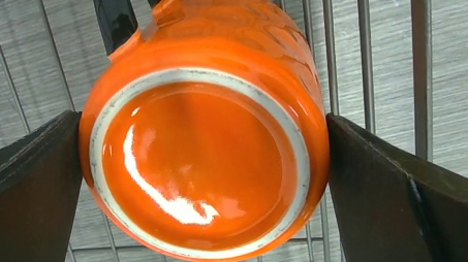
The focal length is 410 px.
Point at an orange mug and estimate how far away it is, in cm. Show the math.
Position in the image: (204, 136)
Edges: (91, 94), (323, 112)
Apparent size = √((323 - 91)² + (112 - 94)²) = 233 px
Real size ≈ 7.0 cm
Distance = focal length × real size / apparent size = 410 × 7.0 / 233 = 12.3 cm
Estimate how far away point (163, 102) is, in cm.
11.9
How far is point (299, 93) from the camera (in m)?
0.12
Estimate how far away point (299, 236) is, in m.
0.26
